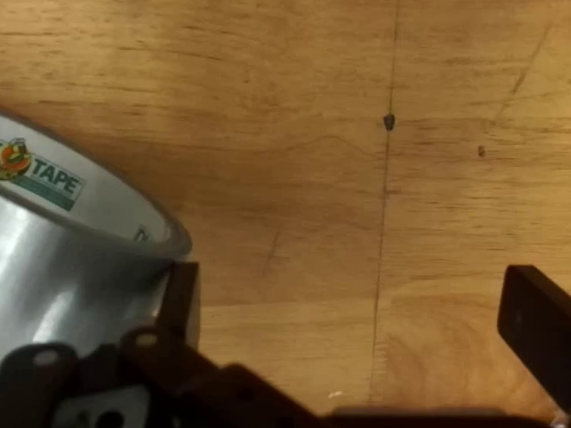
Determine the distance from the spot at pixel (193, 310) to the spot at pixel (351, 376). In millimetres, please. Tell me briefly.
Straight line: 138mm.
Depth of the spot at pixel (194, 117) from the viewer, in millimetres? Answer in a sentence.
Its depth is about 211mm.
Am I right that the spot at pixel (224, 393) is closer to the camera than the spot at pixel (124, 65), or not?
Yes.
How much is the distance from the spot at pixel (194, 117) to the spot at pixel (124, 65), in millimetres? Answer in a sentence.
It's about 31mm.
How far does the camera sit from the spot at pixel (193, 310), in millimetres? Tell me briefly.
About 136mm.
